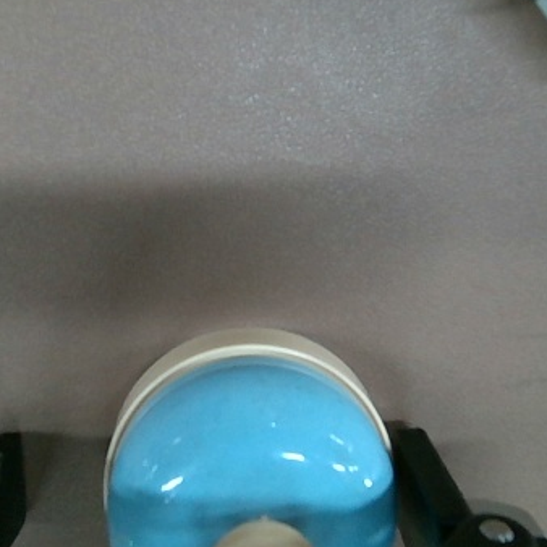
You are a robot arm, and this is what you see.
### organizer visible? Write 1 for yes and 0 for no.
0

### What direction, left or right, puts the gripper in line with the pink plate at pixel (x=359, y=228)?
Pink plate not found

